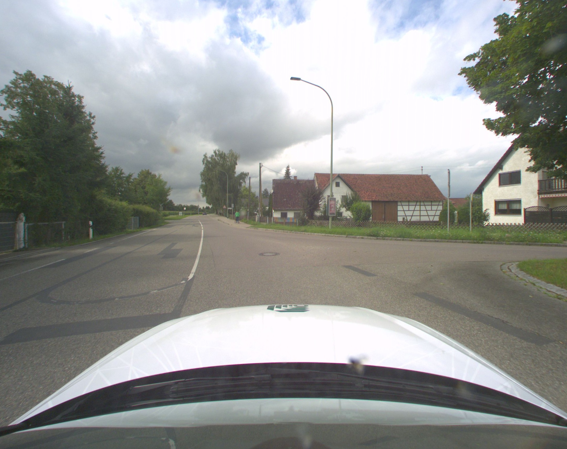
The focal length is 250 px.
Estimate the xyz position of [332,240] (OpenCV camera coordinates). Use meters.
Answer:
(2.48, 0.79, 12.89)

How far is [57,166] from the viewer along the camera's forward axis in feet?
43.5

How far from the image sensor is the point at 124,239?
51.6 feet

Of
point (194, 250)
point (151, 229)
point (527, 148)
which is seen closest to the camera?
point (527, 148)

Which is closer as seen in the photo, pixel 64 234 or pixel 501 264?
pixel 501 264

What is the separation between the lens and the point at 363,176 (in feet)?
143

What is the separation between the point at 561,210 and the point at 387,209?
20.4m

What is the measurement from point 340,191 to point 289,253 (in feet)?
107

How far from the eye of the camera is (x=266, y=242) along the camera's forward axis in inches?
486

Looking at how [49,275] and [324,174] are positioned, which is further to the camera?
[324,174]

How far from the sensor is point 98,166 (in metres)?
17.4

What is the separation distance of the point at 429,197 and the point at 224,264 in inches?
1652

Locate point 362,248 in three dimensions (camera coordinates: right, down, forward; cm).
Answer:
(312, 92, 1000)

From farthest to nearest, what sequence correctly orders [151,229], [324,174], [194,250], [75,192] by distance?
[324,174] > [151,229] > [75,192] > [194,250]

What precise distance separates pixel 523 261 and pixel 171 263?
977cm

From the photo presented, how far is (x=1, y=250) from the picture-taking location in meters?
11.1

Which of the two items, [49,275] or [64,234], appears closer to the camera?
[49,275]

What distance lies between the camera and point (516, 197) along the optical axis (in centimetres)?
2350

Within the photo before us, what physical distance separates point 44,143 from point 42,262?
764 centimetres

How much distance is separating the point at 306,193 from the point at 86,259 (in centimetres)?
1893

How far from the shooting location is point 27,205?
12.2 m

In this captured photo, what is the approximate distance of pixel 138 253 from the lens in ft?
32.8

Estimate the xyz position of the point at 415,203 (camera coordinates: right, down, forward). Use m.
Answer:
(21.38, -3.41, 40.66)
